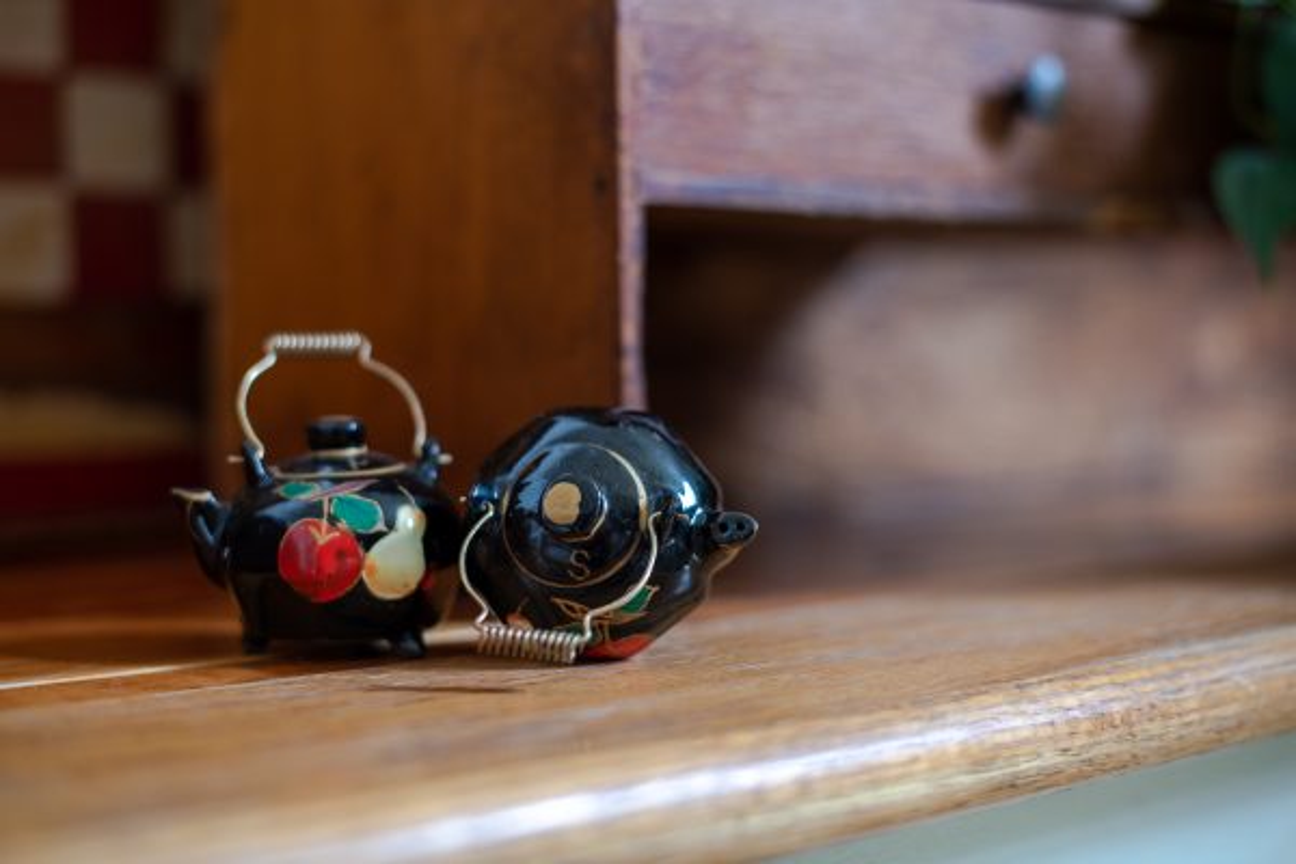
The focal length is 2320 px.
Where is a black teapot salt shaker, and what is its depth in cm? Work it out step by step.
Position in the image: (329, 523)
Edge pixels: (290, 333), (355, 636)
Apparent size = sqrt((355 - 290)^2 + (636 - 333)^2) = 310 px
Actual size ≈ 7.0 cm
Distance = focal length * actual size / apparent size = 2320 * 7.0 / 310 = 52.4 cm
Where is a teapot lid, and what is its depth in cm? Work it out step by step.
Position in the image: (338, 452)
Edge pixels: (273, 469), (402, 463)
Apparent size = sqrt((402 - 273)^2 + (469 - 463)^2) = 129 px
Actual size ≈ 3.0 cm
Distance = focal length * actual size / apparent size = 2320 * 3.0 / 129 = 54.0 cm
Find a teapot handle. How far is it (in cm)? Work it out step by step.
Position in the image: (322, 348)
Edge pixels: (245, 372), (409, 383)
Apparent size = sqrt((409 - 245)^2 + (383 - 372)^2) = 164 px
Actual size ≈ 3.9 cm
Distance = focal length * actual size / apparent size = 2320 * 3.9 / 164 = 55.2 cm
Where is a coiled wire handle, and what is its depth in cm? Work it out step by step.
Position in the image: (541, 638)
Edge pixels: (474, 623), (646, 584)
Apparent size = sqrt((646 - 474)^2 + (623 - 584)^2) = 176 px
Actual size ≈ 4.0 cm
Distance = focal length * actual size / apparent size = 2320 * 4.0 / 176 = 52.7 cm
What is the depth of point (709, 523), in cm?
51.5
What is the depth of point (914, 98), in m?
0.649
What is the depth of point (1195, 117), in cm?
73.2
